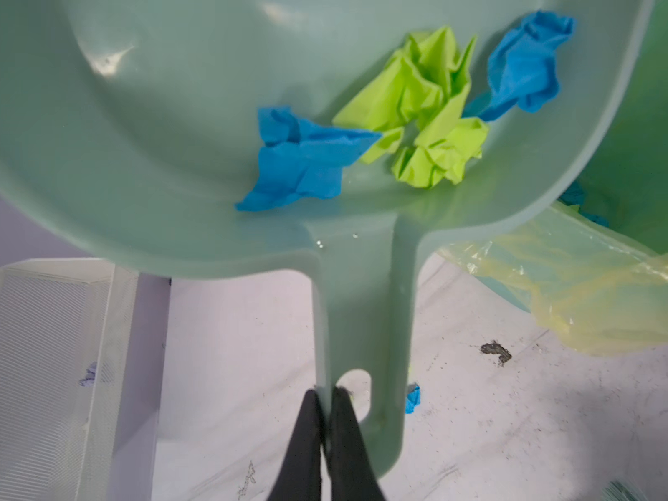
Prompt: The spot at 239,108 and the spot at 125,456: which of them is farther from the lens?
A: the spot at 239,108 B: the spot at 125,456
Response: B: the spot at 125,456

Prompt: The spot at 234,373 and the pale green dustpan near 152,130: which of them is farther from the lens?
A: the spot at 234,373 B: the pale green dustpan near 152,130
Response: A: the spot at 234,373

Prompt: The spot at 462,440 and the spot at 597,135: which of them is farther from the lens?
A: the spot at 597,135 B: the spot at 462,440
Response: B: the spot at 462,440

